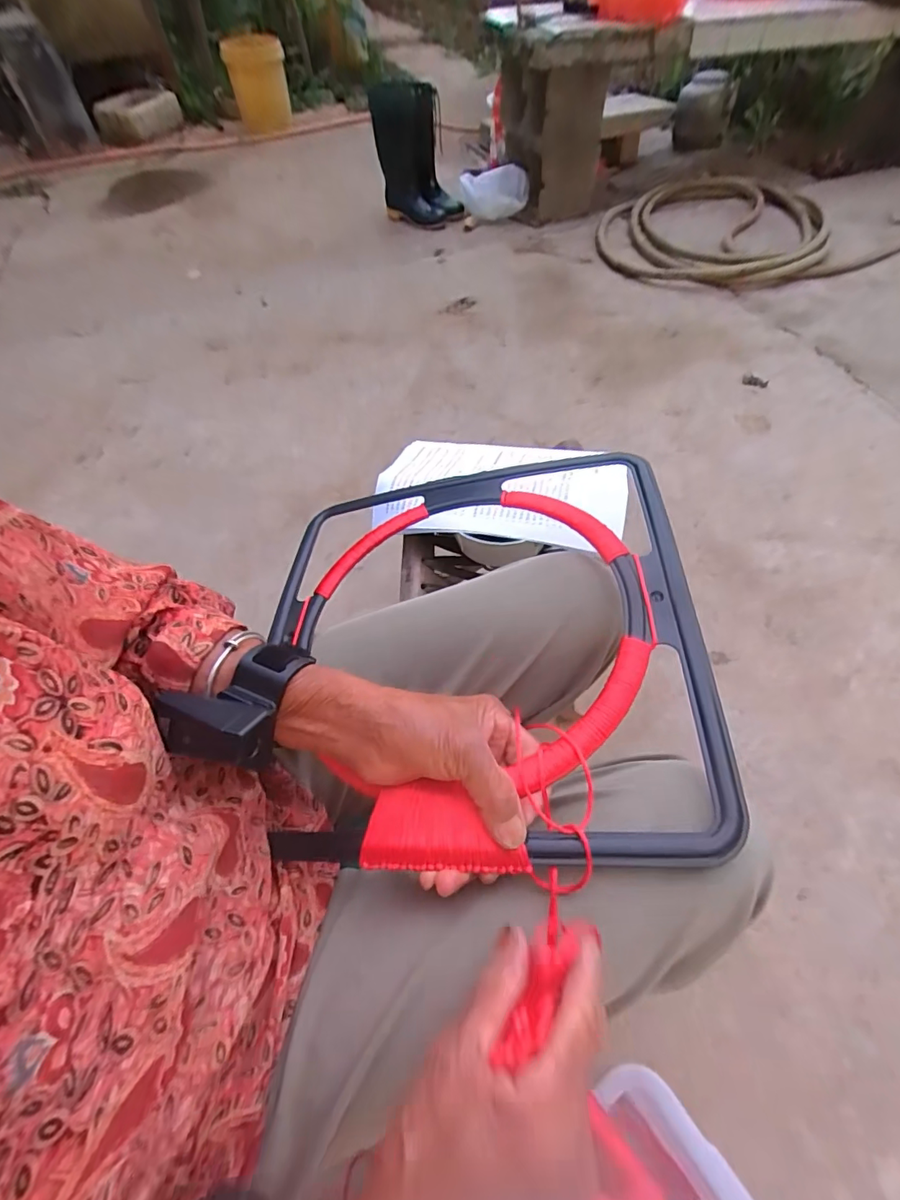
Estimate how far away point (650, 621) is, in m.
0.356
